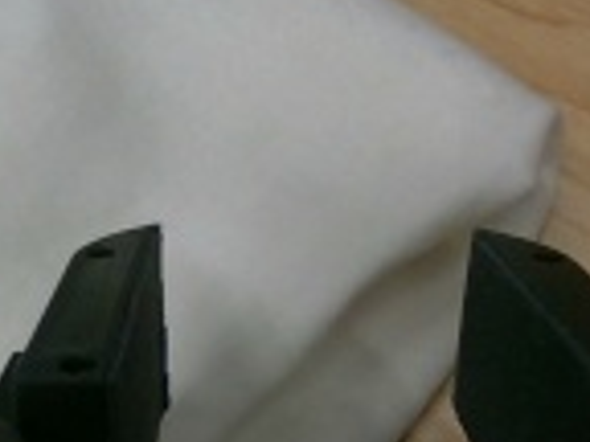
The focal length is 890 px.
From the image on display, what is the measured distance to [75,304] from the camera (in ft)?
0.26

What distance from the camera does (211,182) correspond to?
0.397 feet

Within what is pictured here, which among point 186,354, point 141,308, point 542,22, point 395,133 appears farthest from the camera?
point 542,22

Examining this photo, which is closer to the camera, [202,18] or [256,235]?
[256,235]

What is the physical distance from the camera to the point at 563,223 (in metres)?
0.14

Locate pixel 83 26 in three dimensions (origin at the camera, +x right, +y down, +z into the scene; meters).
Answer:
(-0.035, -0.033, 0.147)

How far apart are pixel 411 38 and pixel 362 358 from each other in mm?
53

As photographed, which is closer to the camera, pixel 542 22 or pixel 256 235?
pixel 256 235

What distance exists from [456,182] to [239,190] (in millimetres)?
29

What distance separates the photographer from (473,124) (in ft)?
0.44

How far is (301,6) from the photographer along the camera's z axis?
0.488ft

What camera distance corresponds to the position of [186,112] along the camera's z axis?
0.442 ft

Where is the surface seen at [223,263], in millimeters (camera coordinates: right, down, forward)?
(-9, 5, 111)

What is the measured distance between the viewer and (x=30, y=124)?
135mm

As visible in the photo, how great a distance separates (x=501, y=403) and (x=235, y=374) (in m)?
0.04

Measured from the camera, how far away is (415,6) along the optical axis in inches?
6.56

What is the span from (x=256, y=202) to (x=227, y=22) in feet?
0.14

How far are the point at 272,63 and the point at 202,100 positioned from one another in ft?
0.04

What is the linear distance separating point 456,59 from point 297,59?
25 mm

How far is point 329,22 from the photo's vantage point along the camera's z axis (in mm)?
146

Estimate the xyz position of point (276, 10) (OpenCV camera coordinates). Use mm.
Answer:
(-3, -35, 148)

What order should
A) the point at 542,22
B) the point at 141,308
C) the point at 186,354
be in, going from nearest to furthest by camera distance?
the point at 141,308 < the point at 186,354 < the point at 542,22

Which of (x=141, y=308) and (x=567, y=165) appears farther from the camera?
(x=567, y=165)
